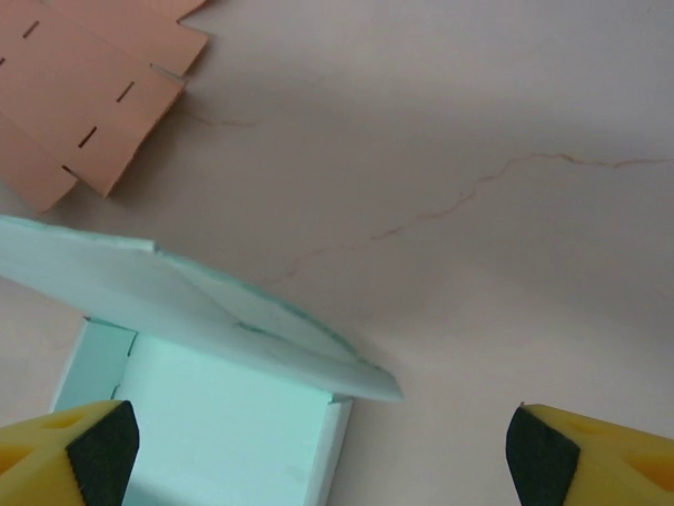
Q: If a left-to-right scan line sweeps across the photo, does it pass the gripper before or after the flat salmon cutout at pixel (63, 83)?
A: after
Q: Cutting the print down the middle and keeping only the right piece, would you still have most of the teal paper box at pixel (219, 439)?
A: no
